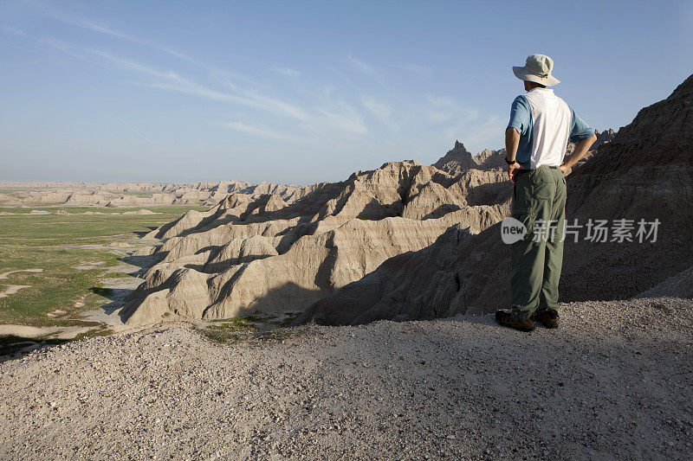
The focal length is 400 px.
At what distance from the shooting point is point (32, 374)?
420 centimetres

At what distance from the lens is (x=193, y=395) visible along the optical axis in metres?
3.77

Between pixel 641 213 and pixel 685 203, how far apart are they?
1175mm

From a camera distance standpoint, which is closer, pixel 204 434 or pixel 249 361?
pixel 204 434

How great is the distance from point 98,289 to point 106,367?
41279mm

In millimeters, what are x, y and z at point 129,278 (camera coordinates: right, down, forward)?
(-24219, 5318, 44906)

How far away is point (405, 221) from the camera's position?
39.0 metres

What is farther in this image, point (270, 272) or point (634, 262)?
point (270, 272)

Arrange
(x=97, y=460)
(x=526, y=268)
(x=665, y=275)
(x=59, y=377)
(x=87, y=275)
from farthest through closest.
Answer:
(x=87, y=275)
(x=665, y=275)
(x=526, y=268)
(x=59, y=377)
(x=97, y=460)

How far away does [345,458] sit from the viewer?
2844 millimetres

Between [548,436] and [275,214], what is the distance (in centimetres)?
6122

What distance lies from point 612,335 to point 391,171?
5453 cm

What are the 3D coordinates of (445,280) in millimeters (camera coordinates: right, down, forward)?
(4430, 2244, 17969)

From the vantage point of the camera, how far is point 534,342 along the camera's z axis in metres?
4.65

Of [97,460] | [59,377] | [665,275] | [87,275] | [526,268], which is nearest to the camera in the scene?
[97,460]

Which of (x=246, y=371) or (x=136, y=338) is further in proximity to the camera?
(x=136, y=338)

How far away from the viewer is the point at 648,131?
15.7m

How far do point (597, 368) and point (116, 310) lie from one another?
1407 inches

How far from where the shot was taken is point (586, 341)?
15.2 feet

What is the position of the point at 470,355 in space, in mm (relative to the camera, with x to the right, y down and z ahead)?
(1359, 1364, 4398)

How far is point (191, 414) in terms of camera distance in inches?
137

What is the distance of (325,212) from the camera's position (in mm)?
52344

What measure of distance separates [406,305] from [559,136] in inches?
642
